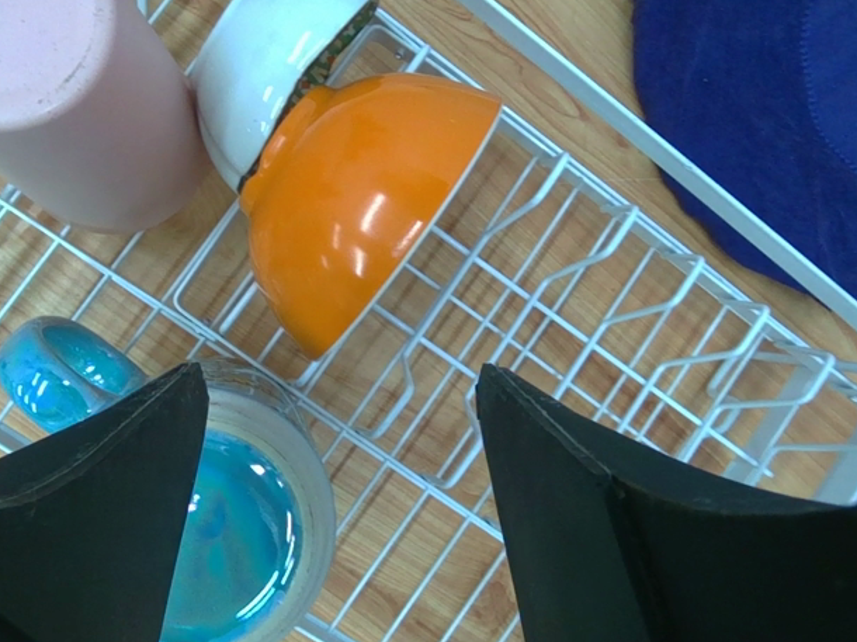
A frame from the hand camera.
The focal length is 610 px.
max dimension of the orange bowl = 0.092 meters
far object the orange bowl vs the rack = the rack
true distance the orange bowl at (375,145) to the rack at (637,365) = 0.254 meters
